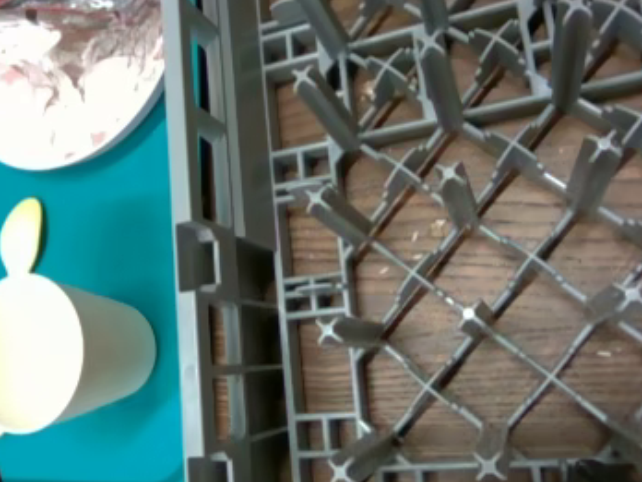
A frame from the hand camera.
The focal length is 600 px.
depth of the point at x=109, y=344: 30.1 cm
the point at x=299, y=434–the point at x=463, y=98 distance: 19.1 cm
which farther the point at x=463, y=98 vs the point at x=161, y=294: The point at x=161, y=294
